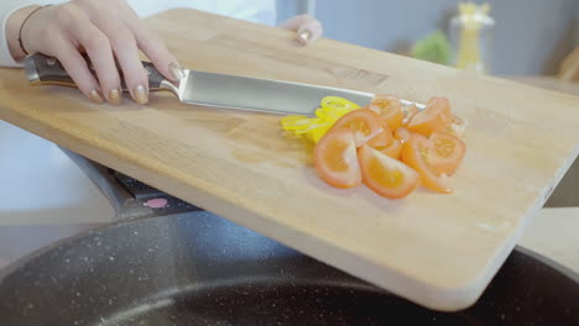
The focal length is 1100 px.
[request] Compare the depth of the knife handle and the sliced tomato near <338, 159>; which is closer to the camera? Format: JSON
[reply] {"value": "sliced tomato"}
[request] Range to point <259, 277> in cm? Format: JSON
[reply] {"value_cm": 89.4}
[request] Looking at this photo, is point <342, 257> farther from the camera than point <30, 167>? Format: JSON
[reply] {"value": false}
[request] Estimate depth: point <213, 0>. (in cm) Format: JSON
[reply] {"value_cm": 127.3}
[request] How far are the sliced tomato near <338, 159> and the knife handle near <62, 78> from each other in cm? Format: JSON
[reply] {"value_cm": 27.6}
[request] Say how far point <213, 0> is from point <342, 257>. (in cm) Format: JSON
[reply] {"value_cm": 57.7}
